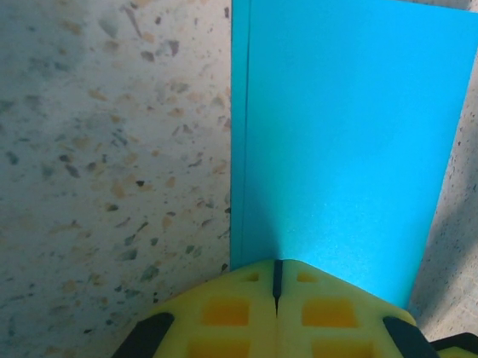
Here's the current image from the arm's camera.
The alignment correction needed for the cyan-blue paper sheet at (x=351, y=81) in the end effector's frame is 1.9 centimeters to the right and 5.1 centimeters up.
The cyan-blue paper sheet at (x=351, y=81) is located 5.7 centimeters from the end effector's fingertips.
